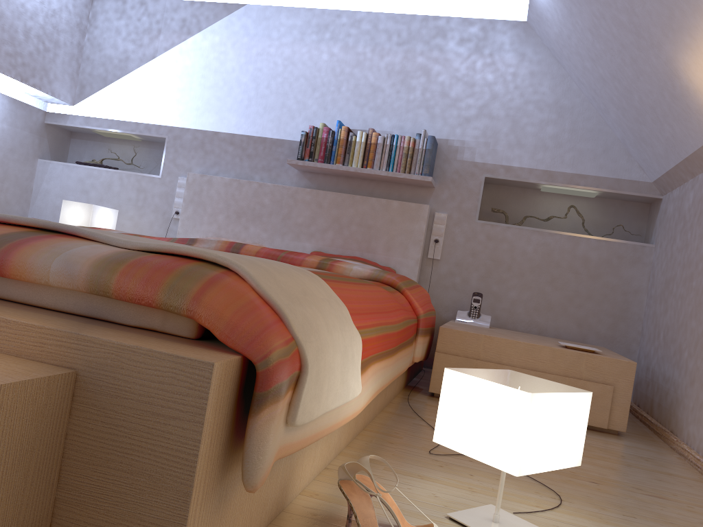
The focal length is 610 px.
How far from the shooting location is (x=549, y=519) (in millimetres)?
1467

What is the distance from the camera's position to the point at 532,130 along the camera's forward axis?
3.69 metres

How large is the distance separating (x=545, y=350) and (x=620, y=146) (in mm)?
1551

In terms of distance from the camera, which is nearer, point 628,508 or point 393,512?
point 393,512

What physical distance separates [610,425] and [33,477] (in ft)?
7.96

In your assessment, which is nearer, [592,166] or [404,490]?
[404,490]

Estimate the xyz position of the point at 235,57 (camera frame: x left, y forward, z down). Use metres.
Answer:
(0.80, 4.17, -1.41)

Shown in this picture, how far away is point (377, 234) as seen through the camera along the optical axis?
3775 mm

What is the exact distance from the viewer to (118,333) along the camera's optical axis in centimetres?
94

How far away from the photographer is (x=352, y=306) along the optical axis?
1592mm

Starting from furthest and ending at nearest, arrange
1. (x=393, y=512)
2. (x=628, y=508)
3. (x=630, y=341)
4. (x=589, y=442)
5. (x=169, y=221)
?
(x=169, y=221)
(x=630, y=341)
(x=589, y=442)
(x=628, y=508)
(x=393, y=512)

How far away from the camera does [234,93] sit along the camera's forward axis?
4.16 metres

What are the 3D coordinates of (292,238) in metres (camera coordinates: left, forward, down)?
(0.38, 3.90, -0.16)

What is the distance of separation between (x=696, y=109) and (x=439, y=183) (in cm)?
157

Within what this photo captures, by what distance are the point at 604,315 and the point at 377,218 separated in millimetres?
1455

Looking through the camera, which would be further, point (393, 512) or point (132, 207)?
point (132, 207)

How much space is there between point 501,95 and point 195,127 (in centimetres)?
206

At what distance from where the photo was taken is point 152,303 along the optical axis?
0.96 meters

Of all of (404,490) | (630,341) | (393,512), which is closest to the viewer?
(393,512)

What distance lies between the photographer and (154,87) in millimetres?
4306

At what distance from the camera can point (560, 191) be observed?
3771mm

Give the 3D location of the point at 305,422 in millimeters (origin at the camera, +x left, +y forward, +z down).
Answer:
(80, 1053, 275)

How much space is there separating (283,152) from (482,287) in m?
1.57
